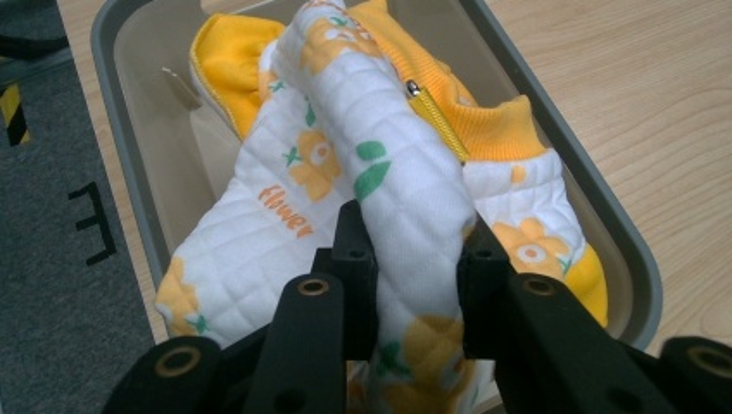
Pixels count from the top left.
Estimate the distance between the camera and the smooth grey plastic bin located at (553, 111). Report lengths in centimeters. 18
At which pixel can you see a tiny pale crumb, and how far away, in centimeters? Can't see any tiny pale crumb.
